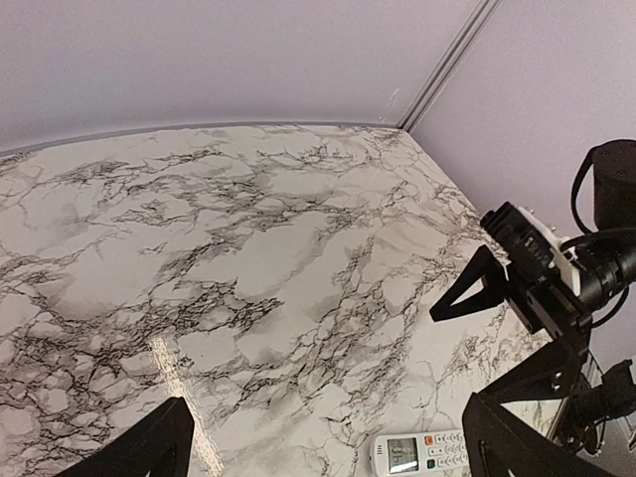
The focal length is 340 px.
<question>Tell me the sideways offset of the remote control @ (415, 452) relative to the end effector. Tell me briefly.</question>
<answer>Approximately 92 millimetres right.</answer>
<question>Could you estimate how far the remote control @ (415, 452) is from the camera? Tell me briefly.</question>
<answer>291 millimetres, roughly.</answer>
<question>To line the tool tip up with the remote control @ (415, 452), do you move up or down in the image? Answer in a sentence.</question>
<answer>Go down to aim at the remote control @ (415, 452).</answer>
